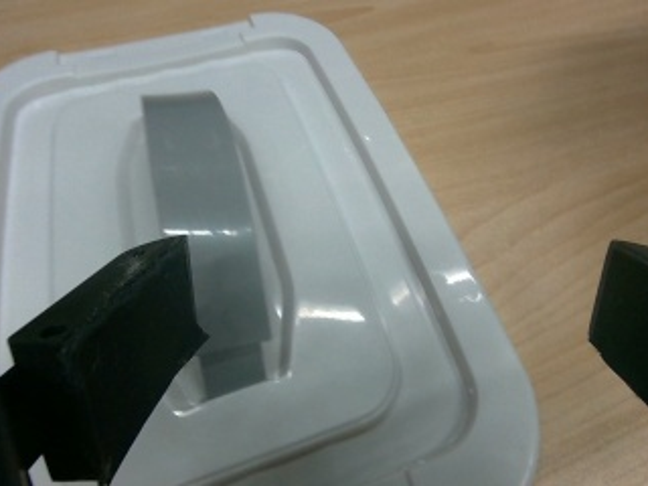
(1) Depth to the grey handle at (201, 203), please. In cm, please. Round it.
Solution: Approximately 13 centimetres.
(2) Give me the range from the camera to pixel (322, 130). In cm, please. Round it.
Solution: I'd estimate 20 centimetres.
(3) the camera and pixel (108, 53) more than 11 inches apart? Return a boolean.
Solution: False
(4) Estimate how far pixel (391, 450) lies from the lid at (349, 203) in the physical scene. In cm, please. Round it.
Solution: Just about 9 centimetres.
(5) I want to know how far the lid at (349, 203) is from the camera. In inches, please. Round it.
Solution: It's roughly 7 inches from the lens.
